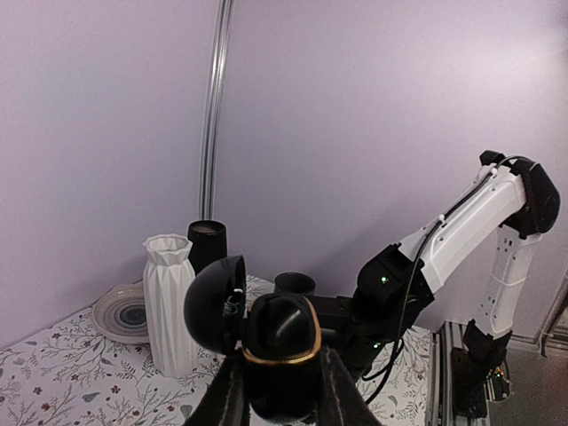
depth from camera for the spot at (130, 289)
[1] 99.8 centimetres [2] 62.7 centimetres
[2]
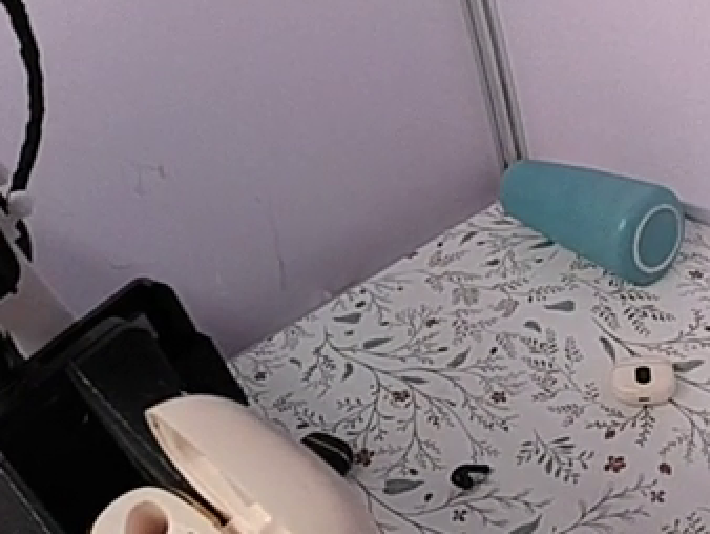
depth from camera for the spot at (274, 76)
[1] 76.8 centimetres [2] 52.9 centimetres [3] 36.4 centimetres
[1]
